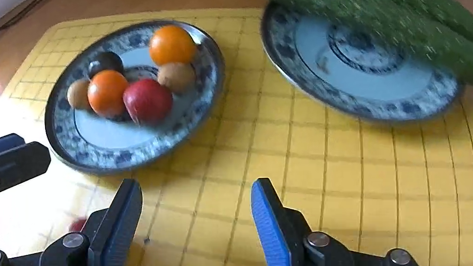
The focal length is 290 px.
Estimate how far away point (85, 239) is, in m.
0.074
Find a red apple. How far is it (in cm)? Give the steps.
Position in the image: (146, 100)
Opposite edges: (127, 110), (171, 92)
Size in pixels = sqrt((171 - 127)^2 + (110 - 92)^2) = 48 px
True size: about 2.9 cm
Distance = focal length * true size / size in pixels = 290 * 2.9 / 48 = 17.5 cm
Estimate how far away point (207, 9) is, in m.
0.270
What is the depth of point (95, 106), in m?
0.190
